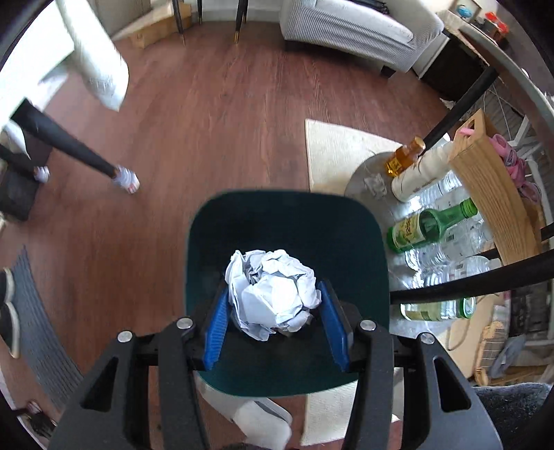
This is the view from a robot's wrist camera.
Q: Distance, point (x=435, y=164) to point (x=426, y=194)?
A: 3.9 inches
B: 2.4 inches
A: A
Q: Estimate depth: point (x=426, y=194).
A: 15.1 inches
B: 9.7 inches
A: A
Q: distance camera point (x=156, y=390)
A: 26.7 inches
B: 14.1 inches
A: B
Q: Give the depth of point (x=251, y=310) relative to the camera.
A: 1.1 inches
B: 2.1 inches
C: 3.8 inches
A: C
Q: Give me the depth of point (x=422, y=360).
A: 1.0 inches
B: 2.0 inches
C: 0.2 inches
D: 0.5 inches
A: B
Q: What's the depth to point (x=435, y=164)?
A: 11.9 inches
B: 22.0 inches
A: A
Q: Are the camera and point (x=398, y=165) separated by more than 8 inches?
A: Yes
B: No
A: A
